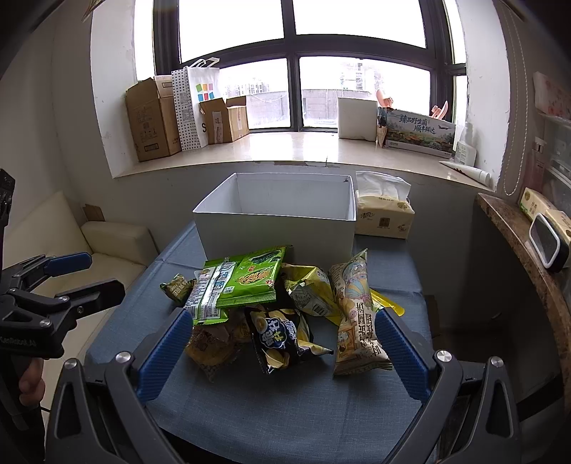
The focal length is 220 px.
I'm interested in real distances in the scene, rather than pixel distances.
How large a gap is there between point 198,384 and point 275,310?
0.15 metres

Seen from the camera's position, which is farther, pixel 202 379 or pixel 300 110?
pixel 300 110

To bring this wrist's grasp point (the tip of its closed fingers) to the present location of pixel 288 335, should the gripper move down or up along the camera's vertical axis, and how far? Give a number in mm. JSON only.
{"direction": "down", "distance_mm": 72}

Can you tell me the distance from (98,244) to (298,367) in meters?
1.27

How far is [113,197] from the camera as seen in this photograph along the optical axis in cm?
81.8

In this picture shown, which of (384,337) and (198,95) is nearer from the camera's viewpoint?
(384,337)

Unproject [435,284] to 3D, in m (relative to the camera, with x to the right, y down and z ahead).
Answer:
(0.582, 0.141, 0.669)

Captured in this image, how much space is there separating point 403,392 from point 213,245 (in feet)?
1.35

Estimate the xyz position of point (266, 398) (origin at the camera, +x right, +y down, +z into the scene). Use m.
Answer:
(-0.019, 0.193, 0.231)

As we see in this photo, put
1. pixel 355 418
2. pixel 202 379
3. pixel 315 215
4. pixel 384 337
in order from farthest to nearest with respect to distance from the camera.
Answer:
pixel 315 215 → pixel 202 379 → pixel 355 418 → pixel 384 337

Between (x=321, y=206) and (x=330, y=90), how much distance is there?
749 mm

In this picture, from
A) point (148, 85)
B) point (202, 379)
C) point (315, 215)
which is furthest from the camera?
point (148, 85)

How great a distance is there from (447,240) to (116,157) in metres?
1.36

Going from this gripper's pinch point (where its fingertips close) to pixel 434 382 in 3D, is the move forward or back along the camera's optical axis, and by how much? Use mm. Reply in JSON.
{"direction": "back", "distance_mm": 75}

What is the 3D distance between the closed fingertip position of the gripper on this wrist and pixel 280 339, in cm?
14.4

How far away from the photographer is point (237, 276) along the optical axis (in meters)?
0.30

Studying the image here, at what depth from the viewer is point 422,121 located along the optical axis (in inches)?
23.54

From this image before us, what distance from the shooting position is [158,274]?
426mm

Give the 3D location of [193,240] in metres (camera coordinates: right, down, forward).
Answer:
(-0.217, -0.017, 0.517)

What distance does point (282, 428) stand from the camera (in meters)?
0.20

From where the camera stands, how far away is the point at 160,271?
432 millimetres

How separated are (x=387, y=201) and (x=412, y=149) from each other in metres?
0.46

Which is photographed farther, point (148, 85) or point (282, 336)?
point (148, 85)

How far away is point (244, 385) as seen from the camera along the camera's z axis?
0.25m

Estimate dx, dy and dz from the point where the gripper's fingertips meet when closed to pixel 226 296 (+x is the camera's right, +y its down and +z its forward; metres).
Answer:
(-0.070, 0.026, 0.136)

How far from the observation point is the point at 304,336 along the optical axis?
0.913 feet

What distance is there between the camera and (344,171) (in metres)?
0.54
